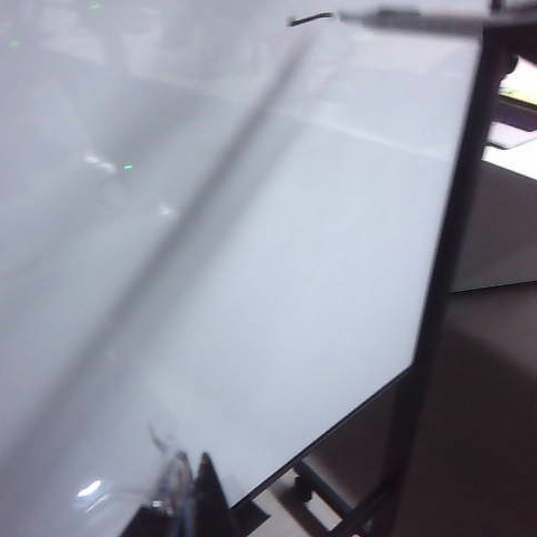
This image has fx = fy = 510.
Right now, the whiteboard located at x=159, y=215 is 0.260 metres from the gripper tips.
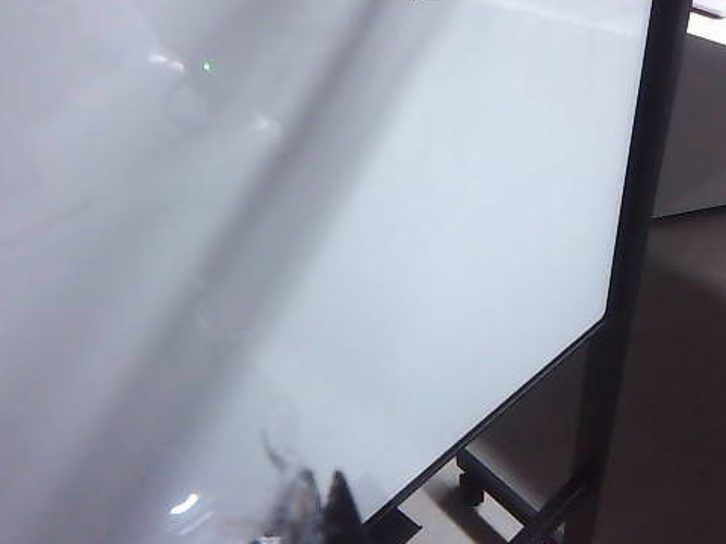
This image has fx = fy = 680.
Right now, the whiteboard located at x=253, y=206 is 0.274 metres from the gripper tips.
